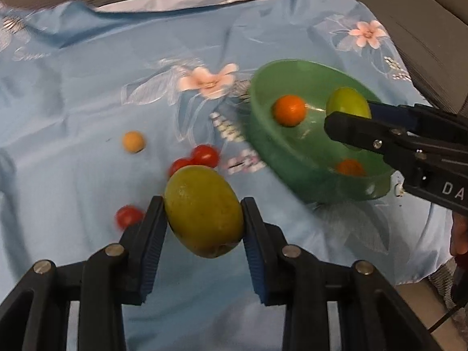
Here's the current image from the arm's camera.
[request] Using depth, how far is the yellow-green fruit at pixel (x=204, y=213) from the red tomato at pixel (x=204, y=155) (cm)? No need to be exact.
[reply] The 3D distance between the yellow-green fruit at pixel (x=204, y=213) and the red tomato at pixel (x=204, y=155) comes to 17 centimeters.
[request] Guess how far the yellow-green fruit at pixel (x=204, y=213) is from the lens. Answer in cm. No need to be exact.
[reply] The camera sees the yellow-green fruit at pixel (x=204, y=213) at a depth of 10 centimeters.
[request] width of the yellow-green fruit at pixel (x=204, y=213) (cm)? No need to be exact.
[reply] A grasp on the yellow-green fruit at pixel (x=204, y=213) requires a jaw opening of about 3 centimeters.
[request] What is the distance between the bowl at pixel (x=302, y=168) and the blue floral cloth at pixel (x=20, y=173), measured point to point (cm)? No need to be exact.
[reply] The bowl at pixel (x=302, y=168) and the blue floral cloth at pixel (x=20, y=173) sit about 33 centimeters from each other.
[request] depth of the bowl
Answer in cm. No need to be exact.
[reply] The bowl lies at roughly 21 centimeters from the camera.
